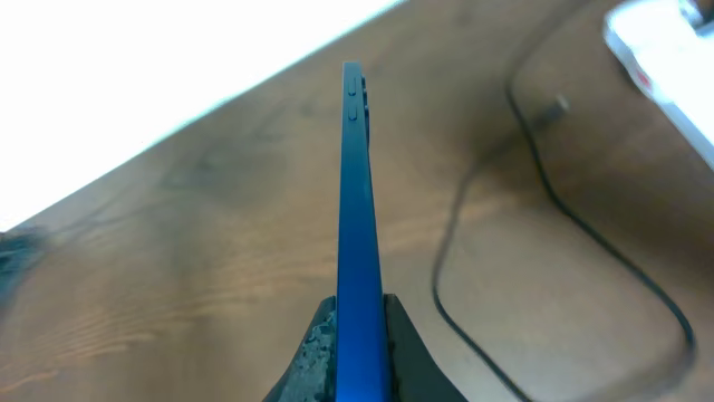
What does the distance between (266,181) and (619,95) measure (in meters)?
0.432

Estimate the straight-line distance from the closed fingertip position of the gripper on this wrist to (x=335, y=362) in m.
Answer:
0.030

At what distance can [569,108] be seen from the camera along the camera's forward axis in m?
0.372

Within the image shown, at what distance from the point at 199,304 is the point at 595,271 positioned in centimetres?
47.2

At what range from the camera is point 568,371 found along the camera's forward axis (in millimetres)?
299

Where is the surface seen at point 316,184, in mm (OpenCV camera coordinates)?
(-50, -19, 482)

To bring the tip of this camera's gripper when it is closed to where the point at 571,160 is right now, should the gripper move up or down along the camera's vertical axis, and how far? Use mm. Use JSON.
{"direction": "up", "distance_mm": 73}

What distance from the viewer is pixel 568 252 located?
0.328 metres

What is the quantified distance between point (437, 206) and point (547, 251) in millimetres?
116

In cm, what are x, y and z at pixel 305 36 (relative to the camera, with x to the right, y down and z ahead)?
(-7.1, -24.0, 53.1)

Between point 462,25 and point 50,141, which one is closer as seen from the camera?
point 462,25

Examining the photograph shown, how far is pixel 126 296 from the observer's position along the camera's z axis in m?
0.574

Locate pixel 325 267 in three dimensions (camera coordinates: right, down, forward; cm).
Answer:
(-3.4, 8.1, 43.4)

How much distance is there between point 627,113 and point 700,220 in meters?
0.114

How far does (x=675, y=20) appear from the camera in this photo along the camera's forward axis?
1.033ft

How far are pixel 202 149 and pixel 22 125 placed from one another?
10.60 inches

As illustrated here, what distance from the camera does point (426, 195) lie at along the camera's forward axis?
40.8 cm

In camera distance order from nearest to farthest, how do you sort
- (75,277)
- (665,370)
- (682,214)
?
1. (665,370)
2. (682,214)
3. (75,277)

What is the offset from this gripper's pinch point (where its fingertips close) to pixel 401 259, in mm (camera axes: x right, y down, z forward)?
(52, 31, 301)

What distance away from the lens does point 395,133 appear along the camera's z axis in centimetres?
45.5

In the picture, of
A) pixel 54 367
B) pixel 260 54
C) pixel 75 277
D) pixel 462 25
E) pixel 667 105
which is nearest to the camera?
pixel 667 105

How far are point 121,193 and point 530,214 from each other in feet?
2.278

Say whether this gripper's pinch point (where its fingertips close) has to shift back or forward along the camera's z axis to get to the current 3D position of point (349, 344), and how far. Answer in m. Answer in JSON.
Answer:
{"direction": "back", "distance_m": 0.027}

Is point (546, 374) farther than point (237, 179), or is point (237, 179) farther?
point (237, 179)

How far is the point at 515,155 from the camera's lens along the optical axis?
37.9 centimetres

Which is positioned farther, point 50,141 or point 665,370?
point 50,141

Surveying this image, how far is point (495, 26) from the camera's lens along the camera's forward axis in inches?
17.50
